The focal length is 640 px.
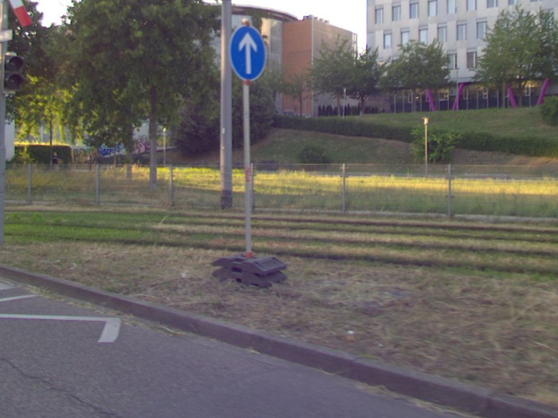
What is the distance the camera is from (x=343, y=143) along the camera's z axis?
6475 cm

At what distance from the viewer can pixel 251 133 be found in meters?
70.5

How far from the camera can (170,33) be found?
22641 mm

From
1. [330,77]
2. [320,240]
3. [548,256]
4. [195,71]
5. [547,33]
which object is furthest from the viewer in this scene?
[330,77]

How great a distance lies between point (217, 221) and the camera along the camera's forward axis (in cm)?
1485

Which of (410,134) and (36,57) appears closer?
(36,57)

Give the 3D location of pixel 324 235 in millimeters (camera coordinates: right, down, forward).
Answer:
(840, 451, 11917)

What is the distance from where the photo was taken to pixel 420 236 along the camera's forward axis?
37.5ft

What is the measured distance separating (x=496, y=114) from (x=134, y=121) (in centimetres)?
4059

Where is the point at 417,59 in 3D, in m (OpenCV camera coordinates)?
(15.58, -16.38, 70.74)

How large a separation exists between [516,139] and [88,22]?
3844 cm

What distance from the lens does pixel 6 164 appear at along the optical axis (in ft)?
152

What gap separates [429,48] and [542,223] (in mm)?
61210

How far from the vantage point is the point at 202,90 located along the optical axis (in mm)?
23181

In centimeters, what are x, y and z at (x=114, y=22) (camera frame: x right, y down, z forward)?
(-561, -616, 2121)

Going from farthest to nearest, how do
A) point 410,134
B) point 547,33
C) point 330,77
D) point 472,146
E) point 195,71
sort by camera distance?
point 330,77, point 547,33, point 410,134, point 472,146, point 195,71

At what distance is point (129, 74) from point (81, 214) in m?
8.06

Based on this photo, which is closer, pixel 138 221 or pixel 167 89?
pixel 138 221

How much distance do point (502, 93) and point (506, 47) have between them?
749 cm

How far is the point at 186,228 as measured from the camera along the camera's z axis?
1329cm

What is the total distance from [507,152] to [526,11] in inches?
1358

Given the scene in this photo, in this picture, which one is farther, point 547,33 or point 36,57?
point 547,33

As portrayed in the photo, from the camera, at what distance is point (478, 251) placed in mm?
9255
